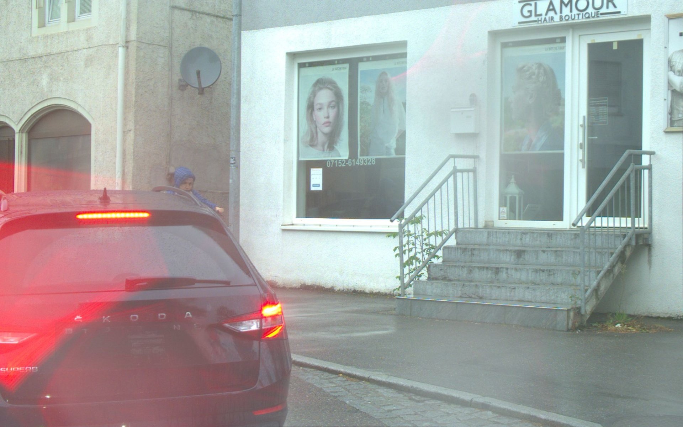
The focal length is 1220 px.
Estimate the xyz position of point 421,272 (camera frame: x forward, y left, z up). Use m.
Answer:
(15.36, -1.03, -0.79)

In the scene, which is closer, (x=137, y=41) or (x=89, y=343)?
(x=89, y=343)

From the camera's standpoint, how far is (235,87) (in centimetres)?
2102

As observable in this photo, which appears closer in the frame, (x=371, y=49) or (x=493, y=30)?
(x=493, y=30)

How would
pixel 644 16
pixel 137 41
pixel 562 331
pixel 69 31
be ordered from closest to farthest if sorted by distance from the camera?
pixel 562 331 < pixel 644 16 < pixel 137 41 < pixel 69 31

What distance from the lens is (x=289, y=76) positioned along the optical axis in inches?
666

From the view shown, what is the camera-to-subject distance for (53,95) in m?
21.0

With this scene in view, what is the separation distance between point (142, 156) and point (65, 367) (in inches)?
555

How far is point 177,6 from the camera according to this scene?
64.9 ft

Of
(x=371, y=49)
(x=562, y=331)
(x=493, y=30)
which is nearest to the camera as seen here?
(x=562, y=331)

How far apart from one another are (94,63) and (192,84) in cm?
168

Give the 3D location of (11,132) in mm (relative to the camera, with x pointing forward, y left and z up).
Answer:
(22152, 5953, 1393)

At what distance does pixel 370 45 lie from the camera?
52.3ft

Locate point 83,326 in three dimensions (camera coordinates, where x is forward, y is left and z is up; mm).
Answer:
(5383, 1129, -516)

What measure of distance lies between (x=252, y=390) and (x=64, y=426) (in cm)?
87

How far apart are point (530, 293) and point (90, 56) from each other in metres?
10.3

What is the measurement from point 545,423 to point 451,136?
25.5 feet

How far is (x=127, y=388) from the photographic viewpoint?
5.39 metres

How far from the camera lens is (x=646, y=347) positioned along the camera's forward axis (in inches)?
435

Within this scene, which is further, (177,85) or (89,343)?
(177,85)

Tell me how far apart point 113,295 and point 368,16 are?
1108 cm

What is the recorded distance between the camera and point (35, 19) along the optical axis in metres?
21.5

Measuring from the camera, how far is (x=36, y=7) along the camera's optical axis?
2140 centimetres
